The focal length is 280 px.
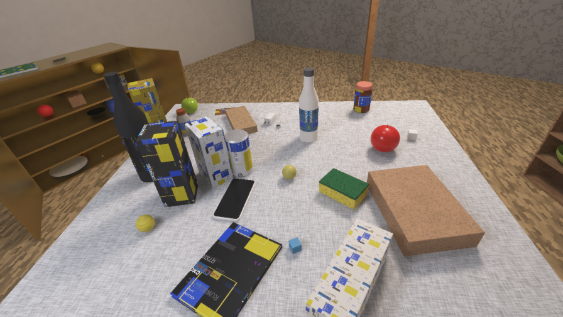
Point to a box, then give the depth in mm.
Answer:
[241, 119], 1005 mm

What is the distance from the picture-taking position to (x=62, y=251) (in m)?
0.619

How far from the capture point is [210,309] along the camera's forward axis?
0.487m

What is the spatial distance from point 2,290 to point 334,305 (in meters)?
1.627

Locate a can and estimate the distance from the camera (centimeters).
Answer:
(239, 152), 73.5 centimeters

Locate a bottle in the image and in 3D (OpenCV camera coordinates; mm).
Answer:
[308, 108], at (82, -150, 837)

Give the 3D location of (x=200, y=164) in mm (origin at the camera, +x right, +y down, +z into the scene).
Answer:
(-223, 16, 762)

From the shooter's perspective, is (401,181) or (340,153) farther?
(340,153)

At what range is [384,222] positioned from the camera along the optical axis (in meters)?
0.632

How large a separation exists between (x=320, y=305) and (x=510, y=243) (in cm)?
43.7

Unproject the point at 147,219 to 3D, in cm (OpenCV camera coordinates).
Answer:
(-30.5, 13.8, 63.3)

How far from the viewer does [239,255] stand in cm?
57.2

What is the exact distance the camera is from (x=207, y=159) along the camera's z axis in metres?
0.701

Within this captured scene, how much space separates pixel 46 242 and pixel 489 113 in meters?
3.138

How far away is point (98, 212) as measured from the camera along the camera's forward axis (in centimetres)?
70.8

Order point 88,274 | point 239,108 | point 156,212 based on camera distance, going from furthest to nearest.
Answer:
1. point 239,108
2. point 156,212
3. point 88,274

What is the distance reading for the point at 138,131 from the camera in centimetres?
70.4

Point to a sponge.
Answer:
[344, 188]

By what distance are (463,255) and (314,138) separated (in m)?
0.506

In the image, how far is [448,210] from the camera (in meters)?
0.589

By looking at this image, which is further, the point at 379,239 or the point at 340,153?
the point at 340,153
